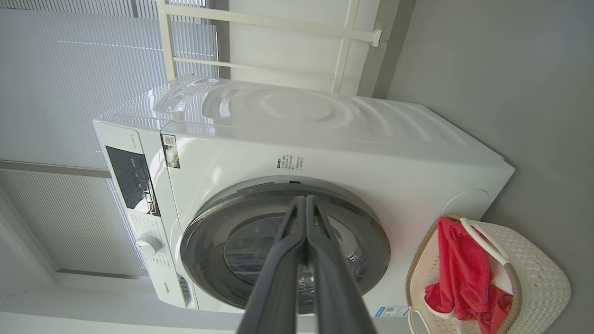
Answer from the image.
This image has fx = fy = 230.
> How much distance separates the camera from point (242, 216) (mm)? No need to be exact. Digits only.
456
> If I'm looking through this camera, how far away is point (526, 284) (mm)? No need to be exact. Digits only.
313
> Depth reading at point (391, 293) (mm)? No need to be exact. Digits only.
653
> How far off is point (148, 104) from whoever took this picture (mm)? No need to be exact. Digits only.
483
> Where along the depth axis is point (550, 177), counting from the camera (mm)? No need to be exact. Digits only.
385
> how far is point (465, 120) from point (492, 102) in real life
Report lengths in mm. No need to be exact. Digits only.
81
